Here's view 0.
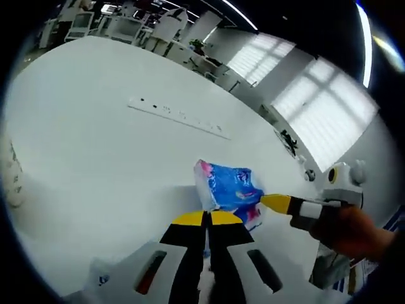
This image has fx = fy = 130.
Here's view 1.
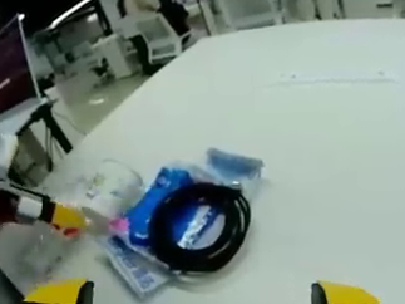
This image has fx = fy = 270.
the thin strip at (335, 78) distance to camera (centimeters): 49
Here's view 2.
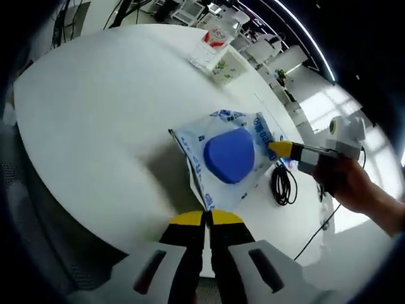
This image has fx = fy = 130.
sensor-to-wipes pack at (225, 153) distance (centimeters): 17
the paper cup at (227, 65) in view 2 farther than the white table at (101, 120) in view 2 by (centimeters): 14
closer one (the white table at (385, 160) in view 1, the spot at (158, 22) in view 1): white table at (385, 160) in view 1
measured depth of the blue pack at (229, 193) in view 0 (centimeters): 15
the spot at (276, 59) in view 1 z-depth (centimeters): 68
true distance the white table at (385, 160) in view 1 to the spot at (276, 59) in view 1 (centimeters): 47
